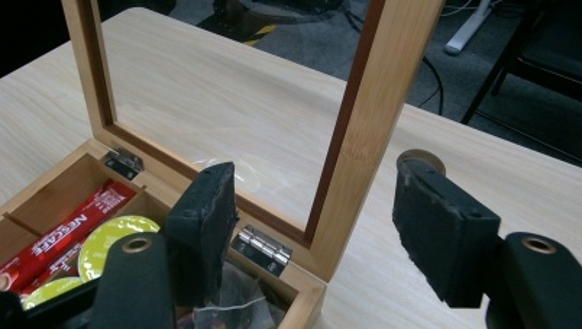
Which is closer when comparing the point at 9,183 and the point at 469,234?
the point at 469,234

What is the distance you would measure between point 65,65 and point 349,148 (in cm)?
48.8

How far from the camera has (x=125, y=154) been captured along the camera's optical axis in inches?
9.83

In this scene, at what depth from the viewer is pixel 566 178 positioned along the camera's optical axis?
0.32m

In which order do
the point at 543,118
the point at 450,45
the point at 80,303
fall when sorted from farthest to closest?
the point at 450,45 > the point at 543,118 > the point at 80,303

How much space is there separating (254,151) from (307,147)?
38 millimetres

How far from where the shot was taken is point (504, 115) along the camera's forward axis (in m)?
1.23

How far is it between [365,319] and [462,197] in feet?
0.66

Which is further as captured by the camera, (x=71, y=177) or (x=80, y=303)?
(x=71, y=177)

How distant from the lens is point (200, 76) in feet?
0.62

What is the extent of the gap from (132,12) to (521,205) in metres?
0.36

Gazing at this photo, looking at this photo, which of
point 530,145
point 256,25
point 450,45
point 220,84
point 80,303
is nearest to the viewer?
point 80,303

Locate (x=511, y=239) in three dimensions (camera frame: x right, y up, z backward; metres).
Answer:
(0.046, -0.016, -0.066)

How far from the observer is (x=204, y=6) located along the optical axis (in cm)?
17.4

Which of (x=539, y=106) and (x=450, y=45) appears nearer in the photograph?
(x=539, y=106)

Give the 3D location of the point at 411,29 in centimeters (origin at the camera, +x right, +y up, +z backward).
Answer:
(4.3, 4.8, -11.1)

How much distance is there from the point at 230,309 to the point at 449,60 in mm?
1587

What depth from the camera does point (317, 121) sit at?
0.16 meters

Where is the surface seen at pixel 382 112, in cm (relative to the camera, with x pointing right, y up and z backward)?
(3.7, 2.1, -12.8)

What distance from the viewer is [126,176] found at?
0.796 feet

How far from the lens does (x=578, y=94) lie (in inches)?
30.20

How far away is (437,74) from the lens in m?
1.39

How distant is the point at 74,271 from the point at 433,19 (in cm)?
24.5
